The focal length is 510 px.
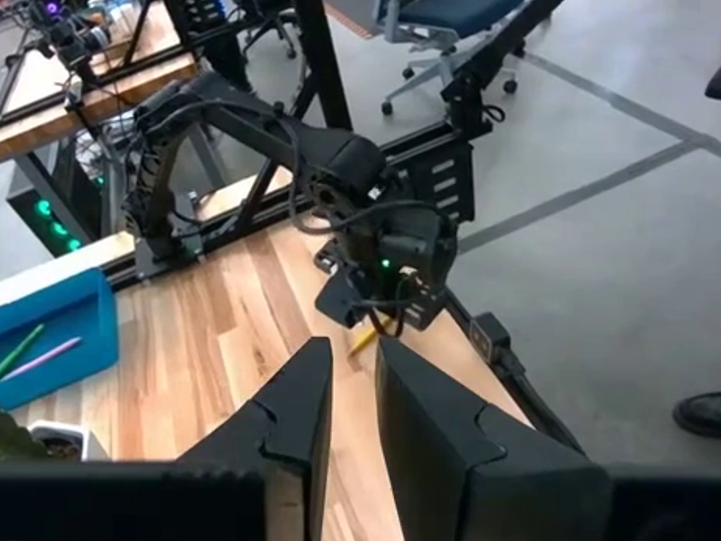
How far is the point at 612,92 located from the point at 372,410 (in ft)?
8.341

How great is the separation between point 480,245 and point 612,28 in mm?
1920

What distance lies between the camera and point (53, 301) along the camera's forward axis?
33.30 inches

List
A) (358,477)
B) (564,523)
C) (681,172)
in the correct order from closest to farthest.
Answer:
(564,523)
(358,477)
(681,172)

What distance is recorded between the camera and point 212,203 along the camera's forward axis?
100.9cm

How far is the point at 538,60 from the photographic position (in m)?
2.983

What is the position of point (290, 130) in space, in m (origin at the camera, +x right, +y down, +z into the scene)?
(-0.076, -0.150, 0.537)

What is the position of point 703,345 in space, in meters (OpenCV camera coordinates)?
(1.004, 0.221, 1.568)

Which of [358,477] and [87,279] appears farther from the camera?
[87,279]

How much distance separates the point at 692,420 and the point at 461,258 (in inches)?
35.22

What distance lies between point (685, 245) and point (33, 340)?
1.977 meters

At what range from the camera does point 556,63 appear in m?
2.911

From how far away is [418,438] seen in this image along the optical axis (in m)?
0.079

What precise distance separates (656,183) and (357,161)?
1977 mm

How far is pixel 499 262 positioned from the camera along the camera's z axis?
1.951m

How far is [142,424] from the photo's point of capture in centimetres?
67.2

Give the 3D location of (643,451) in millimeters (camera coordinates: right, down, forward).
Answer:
(742, 477, 1386)

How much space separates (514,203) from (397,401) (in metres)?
2.192

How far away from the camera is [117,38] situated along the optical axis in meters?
1.763

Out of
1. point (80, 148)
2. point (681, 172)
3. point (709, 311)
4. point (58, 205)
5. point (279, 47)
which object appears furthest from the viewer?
point (279, 47)

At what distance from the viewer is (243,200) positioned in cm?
90.4

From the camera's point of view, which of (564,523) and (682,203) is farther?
(682,203)

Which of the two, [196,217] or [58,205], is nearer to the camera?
[196,217]
